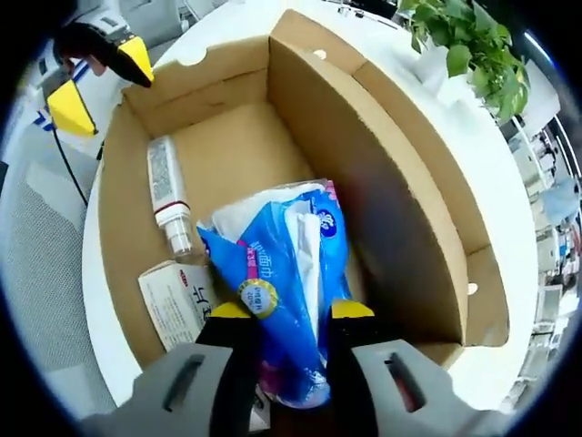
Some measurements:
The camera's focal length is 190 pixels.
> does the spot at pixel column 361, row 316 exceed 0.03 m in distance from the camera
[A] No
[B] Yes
[B] Yes
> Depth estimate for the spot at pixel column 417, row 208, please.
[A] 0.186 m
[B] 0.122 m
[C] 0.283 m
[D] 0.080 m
[D] 0.080 m
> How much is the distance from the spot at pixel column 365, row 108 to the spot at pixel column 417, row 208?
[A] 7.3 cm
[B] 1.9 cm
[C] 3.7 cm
[A] 7.3 cm
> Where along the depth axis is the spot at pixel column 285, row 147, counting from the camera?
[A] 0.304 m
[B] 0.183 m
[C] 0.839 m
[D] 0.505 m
[B] 0.183 m
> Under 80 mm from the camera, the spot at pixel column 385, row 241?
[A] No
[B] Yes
[A] No
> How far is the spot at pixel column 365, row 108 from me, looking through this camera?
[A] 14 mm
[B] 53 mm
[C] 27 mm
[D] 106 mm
[D] 106 mm
